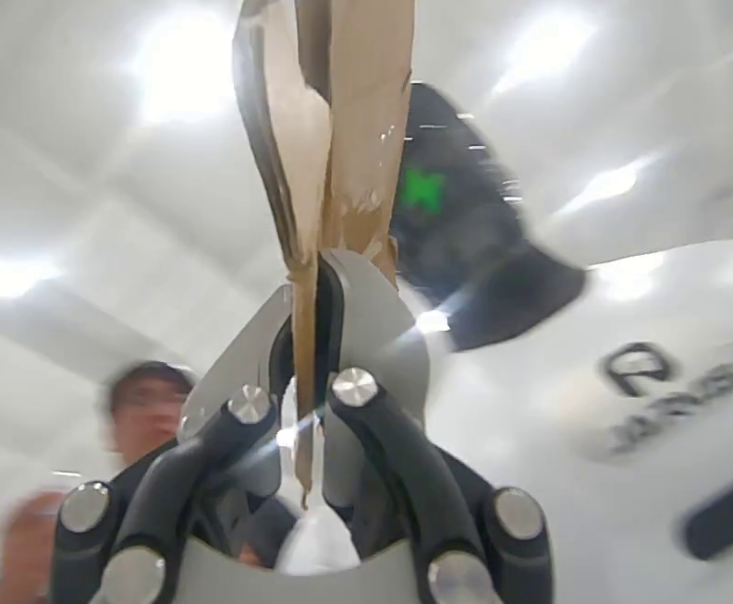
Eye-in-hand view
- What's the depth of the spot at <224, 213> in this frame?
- around 373.9 cm
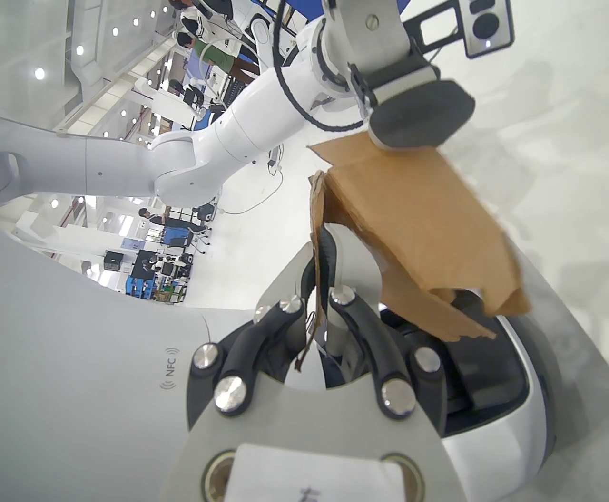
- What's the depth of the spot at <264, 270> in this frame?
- around 229.0 cm
